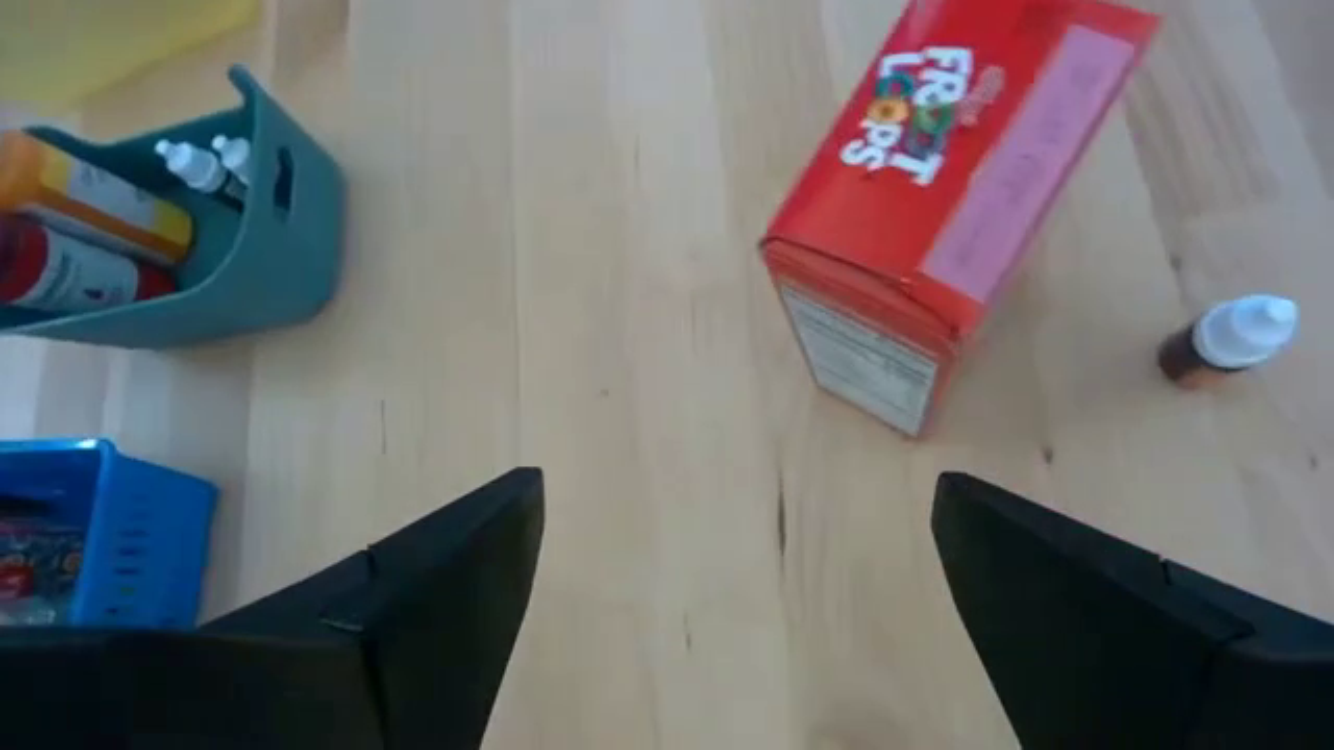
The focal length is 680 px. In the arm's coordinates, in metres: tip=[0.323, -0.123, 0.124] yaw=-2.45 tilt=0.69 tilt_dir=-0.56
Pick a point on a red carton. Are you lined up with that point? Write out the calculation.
Red carton: pixel (909, 215)
Where the gripper would land if lowered vertically: (802, 544)
Error right in the image ≈ 0.033 m
Error up in the image ≈ 0.049 m
Image right, in the arm's axes = (cos(yaw), sin(yaw)) = (cos(-2.45), sin(-2.45)) = (-0.770, -0.638)
Image up, in the arm's axes = (-sin(yaw), cos(yaw)) = (0.638, -0.770)
Move = error right · image right + error up · image up = 0.033 · (-0.770, -0.638) + 0.049 · (0.638, -0.770) = (0.006, -0.059) m
Goal = tip + move = (0.323, -0.123) + (0.006, -0.059) = (0.329, -0.182) m
Length of the move = √(0.006² + (-0.059)²) = 0.059 m
Lined up (within 0.02 m)? 0.059 ≥ 0.02, so no
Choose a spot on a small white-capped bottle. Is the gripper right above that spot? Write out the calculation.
Small white-capped bottle: pixel (1243, 332)
Where the gripper would land if lowered vertically: (802, 544)
Error right in the image ≈ 0.120 m
Error up in the image ≈ 0.048 m
Image right, in the arm's axes = (cos(yaw), sin(yaw)) = (cos(-2.45), sin(-2.45)) = (-0.770, -0.638)
Image up, in the arm's axes = (-sin(yaw), cos(yaw)) = (0.638, -0.770)
Move = error right · image right + error up · image up = 0.120 · (-0.770, -0.638) + 0.048 · (0.638, -0.770) = (-0.062, -0.114) m
Goal = tip + move = (0.323, -0.123) + (-0.062, -0.114) = (0.261, -0.237) m
Length of the move = √((-0.062)² + (-0.114)²) = 0.130 m
Lined up (within 0.02 m)? 0.130 ≥ 0.02, so no
